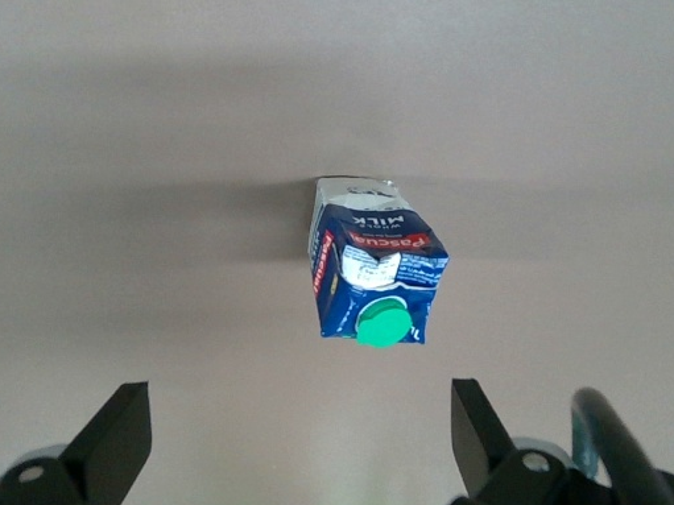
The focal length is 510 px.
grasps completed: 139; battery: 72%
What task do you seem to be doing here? I seem to be reaching toward a small carton, probably to pick it up.
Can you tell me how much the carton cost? I can't tell what it cost from what I see.
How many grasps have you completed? 139 grasps
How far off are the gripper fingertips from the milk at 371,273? approximately 0.135 meters
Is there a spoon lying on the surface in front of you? No, I don't see a spoon on the surface.
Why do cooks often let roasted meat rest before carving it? Resting helps the meat hold on to its juices when it's cut.
